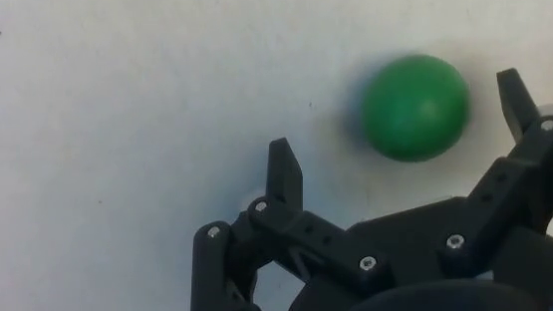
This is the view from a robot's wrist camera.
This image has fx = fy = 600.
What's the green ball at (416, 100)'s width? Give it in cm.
Close to 4.0 cm.
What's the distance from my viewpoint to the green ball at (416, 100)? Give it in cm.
It's roughly 22.7 cm from the lens.
